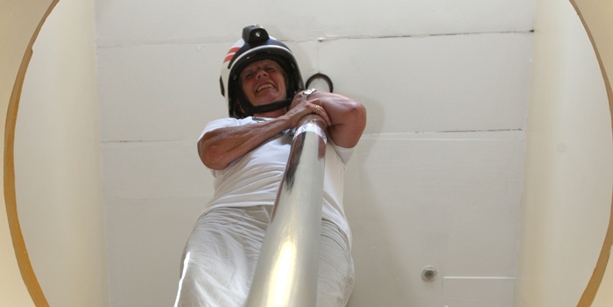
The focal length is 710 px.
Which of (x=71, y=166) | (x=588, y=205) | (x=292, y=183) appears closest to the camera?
(x=292, y=183)

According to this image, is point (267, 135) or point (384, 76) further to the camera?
point (384, 76)

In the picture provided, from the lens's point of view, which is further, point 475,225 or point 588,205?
point 475,225

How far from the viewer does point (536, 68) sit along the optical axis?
3.57 meters

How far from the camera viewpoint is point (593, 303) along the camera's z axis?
1.66 metres

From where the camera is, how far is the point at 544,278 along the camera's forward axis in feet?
10.7

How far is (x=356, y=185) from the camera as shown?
12.5 ft

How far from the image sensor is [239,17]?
12.3 ft

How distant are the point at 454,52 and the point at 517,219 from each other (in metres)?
0.96

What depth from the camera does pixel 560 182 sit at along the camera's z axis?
9.99ft

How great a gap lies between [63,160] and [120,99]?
63cm

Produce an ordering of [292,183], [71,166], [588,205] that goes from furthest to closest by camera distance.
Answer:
[71,166]
[588,205]
[292,183]

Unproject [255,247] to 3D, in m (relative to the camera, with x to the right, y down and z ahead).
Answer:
(-0.17, 0.31, 2.34)

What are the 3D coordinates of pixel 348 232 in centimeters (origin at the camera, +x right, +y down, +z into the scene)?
(15, 29, 262)

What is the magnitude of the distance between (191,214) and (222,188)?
119cm

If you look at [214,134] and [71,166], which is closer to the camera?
[214,134]

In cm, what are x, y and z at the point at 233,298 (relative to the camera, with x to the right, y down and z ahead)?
(-21, 41, 201)

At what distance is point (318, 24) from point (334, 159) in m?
1.18

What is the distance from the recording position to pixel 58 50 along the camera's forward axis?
322 centimetres

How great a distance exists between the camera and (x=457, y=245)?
383cm

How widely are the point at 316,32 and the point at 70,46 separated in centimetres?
125

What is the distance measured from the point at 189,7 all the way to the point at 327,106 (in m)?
1.38

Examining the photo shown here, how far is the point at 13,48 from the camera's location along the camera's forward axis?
60.7 inches
